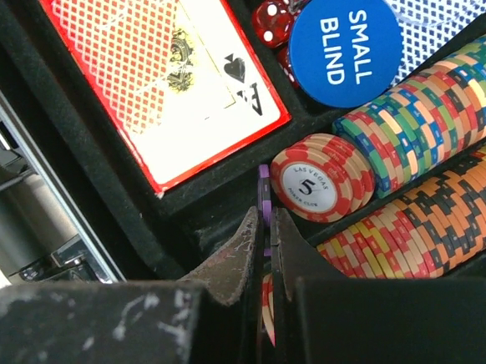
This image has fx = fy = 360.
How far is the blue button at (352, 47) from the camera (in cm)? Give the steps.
Actual size ~ 4.8 cm
Opposite edges: (289, 47), (402, 47)
Size in pixels = 402 - 289 = 113 px
Depth = focal length * actual size / size in pixels = 360 * 4.8 / 113 = 15.3 cm
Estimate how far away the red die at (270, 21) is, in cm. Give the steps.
Actual size ~ 1.7 cm
Opposite edges: (254, 27), (293, 14)
Size in pixels = sqrt((293 - 254)**2 + (27 - 14)**2) = 41 px
Depth = focal length * actual size / size in pixels = 360 * 1.7 / 41 = 14.9 cm
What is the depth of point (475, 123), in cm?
14.6
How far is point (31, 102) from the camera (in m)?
0.13
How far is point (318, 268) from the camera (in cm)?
8.6
